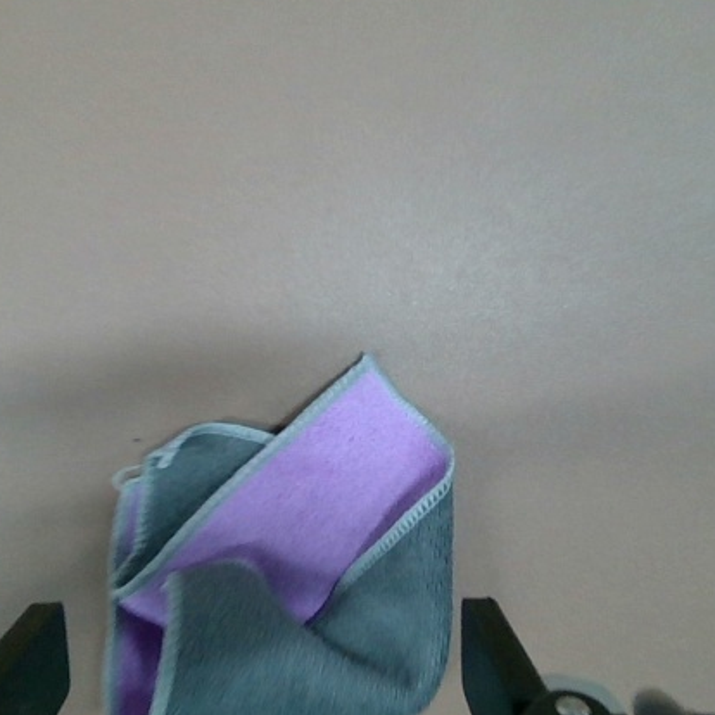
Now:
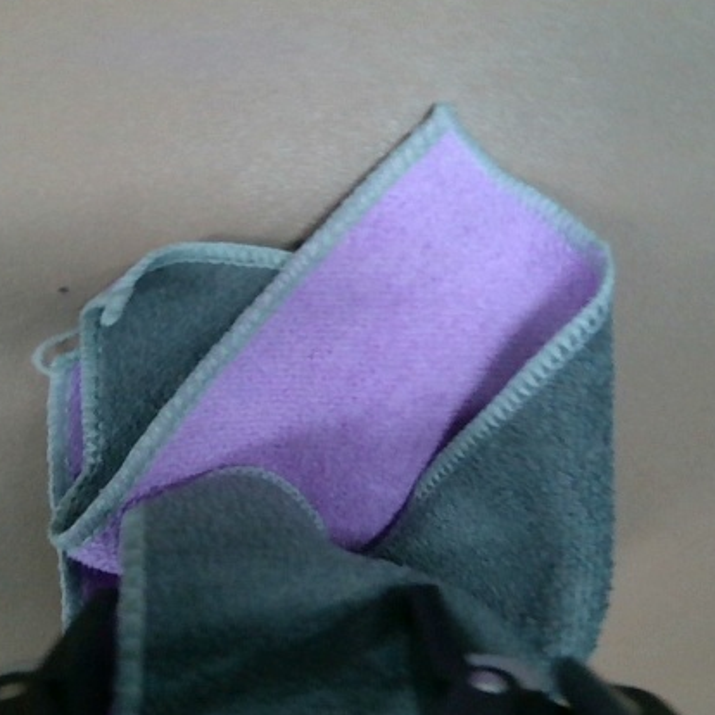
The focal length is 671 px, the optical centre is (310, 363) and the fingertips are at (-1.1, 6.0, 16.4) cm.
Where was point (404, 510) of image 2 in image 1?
[329, 599]
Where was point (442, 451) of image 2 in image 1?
[353, 564]
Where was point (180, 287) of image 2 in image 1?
[205, 447]
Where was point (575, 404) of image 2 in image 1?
[430, 539]
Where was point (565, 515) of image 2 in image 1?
[422, 605]
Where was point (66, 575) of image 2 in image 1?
[114, 615]
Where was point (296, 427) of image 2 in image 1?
[265, 540]
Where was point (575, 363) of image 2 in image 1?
[430, 515]
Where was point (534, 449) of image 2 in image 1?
[406, 564]
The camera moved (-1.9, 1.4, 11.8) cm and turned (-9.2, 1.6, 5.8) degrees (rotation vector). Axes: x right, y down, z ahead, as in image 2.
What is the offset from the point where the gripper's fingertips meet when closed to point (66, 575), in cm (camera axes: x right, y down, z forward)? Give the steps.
In image 1: (114, 615)
Lens distortion: small
Corrected for the turn = (114, 615) rotated by (9.2, -1.6, -5.8) degrees = (124, 518)
Shift in x = 124 - 66 = 58 px
Pixels from centre = 124 - 310 = -186 px
Depth = (focal length · move right - pixels from centre · move ahead) / shift = (671 · (-1.9) - (-186) · 11.8) / 58 = (-1274.9 - (-2194.8)) / 58 = 919.9 / 58 = 15.9 cm
Right of the camera = (x - centre x) · depth / focal length = (66 - 310) · 15.9 / 671 = -5.8 cm
Down from the camera = (y - centre y) · depth / focal length = (575 - 363) · 15.9 / 671 = 5.0 cm
Offset = (right, down, depth) - fingertips = (-5.8, 5.0, 15.9) - (-1.1, 6.0, 16.4) = (-4.7, -1.0, -0.5) cm
If I closed now, would that point be between the fingertips? maybe
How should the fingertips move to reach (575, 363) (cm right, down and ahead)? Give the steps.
In image 1: (430, 515)
Lens distortion: small
Corrected for the turn = (430, 515) rotated by (9.2, -1.6, -5.8) degrees = (417, 393)
Shift in x = 417 - 575 = -158 px
Pixels from centre = 417 - 310 = 107 px
Depth = (focal length · move right - pixels from centre · move ahead) / shift = (671 · (-1.9) - 107 · 11.8) / (-158) = (-1274.9 - 1262.6) / (-158) = -2537.5 / (-158) = 16.1 cm
Right of the camera = (x - centre x) · depth / focal length = (575 - 310) · 16.1 / 671 = 6.4 cm
Down from the camera = (y - centre y) · depth / focal length = (363 - 363) · 16.1 / 671 = 0.0 cm
Offset = (right, down, depth) - fingertips = (6.4, 0.0, 16.1) - (-1.1, 6.0, 16.4) = (7.5, -6.0, -0.3) cm
If I closed now, would that point be between the fingertips? no
